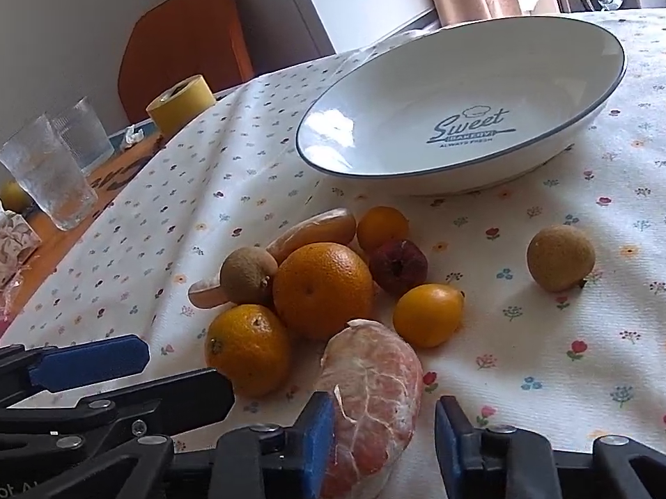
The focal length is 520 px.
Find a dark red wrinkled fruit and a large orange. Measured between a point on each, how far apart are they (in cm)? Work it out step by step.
Dark red wrinkled fruit: at (398, 265), depth ≈ 22.4 cm
Large orange: at (320, 287), depth ≈ 20.9 cm
Offset in the image plane ≈ 3.3 cm
Depth offset = 22.4 - 20.9 = 1.5 cm
Total distance = sqrt(offset in the image plane^2 + depth offset^2) = sqrt(3.3^2 + 1.5^2) = 3.6 cm
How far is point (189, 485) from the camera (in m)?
0.084
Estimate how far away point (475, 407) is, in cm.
17.3
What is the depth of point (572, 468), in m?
0.088
